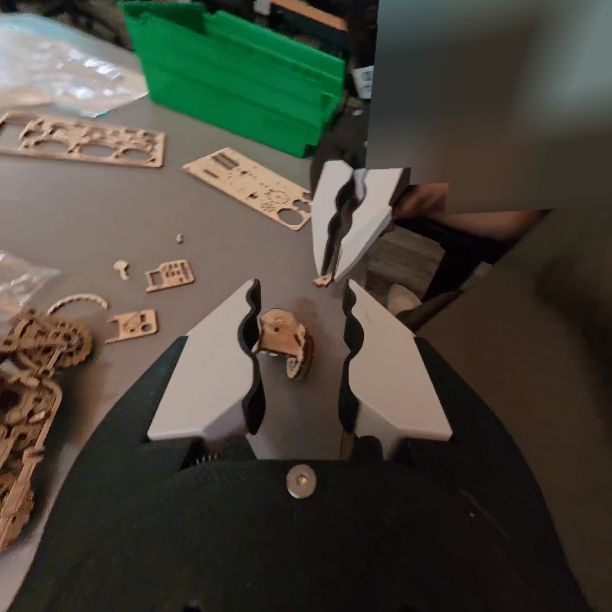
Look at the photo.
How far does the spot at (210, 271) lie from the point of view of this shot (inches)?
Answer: 9.6 inches
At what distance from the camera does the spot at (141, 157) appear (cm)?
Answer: 32.2 centimeters
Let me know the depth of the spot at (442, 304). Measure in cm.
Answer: 27.6 centimeters
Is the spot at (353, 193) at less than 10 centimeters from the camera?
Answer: No
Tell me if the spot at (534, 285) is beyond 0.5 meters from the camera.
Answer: No
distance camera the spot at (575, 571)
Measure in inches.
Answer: 4.6 inches
